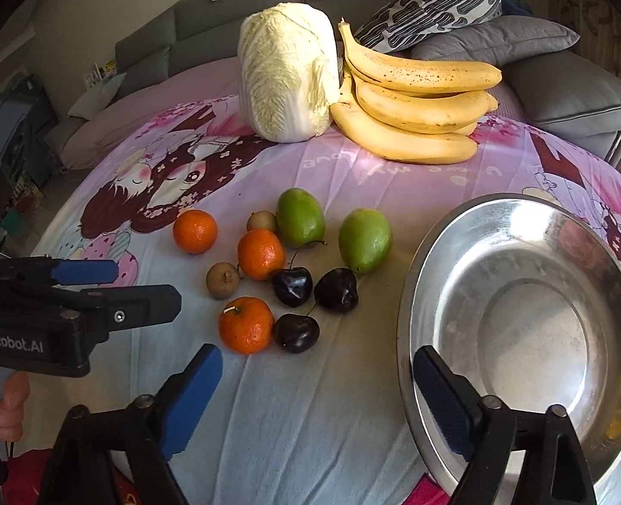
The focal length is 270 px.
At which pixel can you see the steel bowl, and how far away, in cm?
(521, 314), 14.2 cm

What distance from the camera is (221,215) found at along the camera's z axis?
0.244 m

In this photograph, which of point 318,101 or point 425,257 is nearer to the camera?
point 425,257

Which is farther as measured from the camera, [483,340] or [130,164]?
[130,164]

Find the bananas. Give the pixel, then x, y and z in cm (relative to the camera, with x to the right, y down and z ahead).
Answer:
[413, 102], at (10.0, -15.0, 21.8)

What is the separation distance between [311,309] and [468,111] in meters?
0.251

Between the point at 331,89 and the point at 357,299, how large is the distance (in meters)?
0.181

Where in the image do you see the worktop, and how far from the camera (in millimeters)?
(310, 422), 128 millimeters

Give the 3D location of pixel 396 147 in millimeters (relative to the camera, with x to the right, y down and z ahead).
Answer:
(86, -108, 245)

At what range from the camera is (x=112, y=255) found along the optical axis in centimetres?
24.4

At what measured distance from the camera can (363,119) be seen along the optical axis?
0.247m

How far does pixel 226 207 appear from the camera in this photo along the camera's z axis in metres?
0.249

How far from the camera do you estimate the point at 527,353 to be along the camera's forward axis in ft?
0.410

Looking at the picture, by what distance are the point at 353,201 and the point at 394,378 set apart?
0.486 feet

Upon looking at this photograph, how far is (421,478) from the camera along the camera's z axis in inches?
3.73

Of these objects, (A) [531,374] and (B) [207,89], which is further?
(B) [207,89]

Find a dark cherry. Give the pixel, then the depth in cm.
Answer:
(296, 332), 14.9 cm

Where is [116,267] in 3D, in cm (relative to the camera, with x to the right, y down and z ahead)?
(-15.6, 0.9, 17.2)

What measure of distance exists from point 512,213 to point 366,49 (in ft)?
0.680

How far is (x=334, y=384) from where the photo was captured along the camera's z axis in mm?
140

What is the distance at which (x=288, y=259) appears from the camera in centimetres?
20.0
